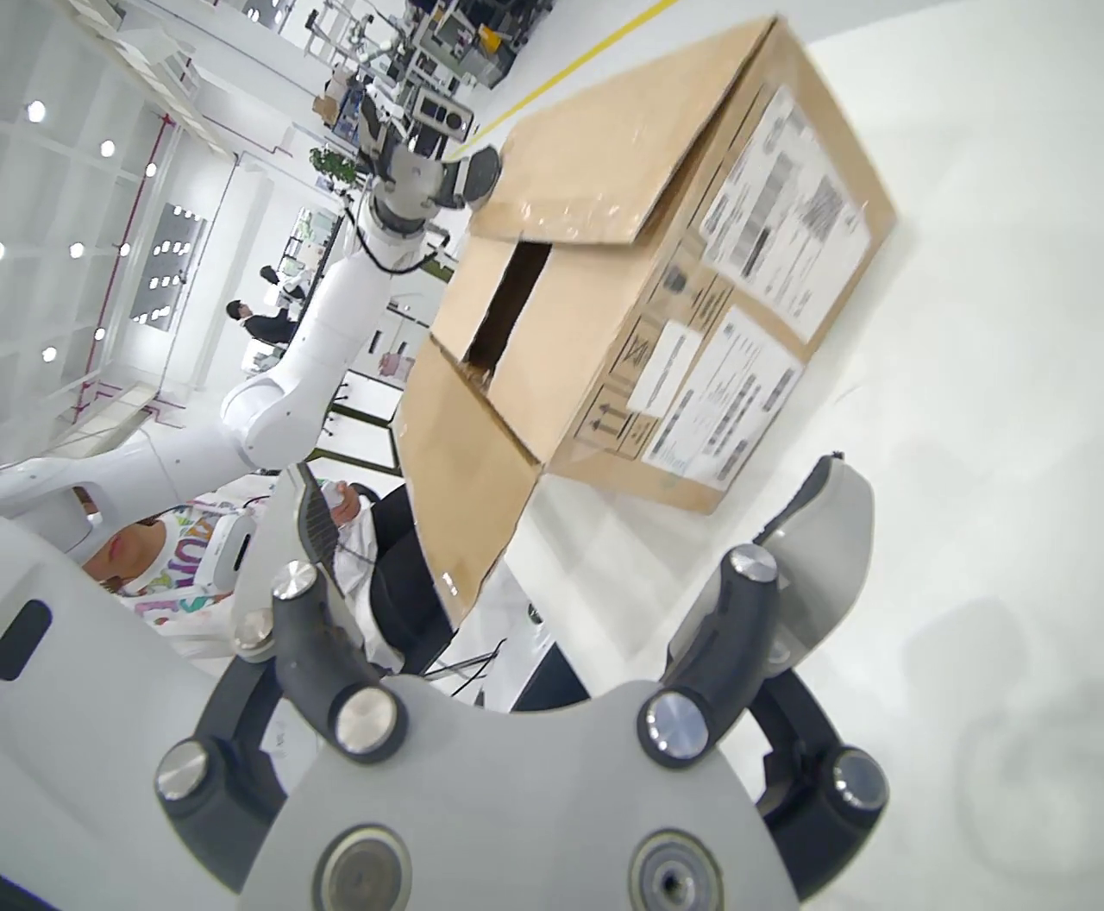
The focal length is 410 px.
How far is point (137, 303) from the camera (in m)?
5.461
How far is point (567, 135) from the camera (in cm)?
29.7
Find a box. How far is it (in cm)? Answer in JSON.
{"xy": [673, 235], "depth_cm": 19.3}
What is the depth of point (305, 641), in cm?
6.8
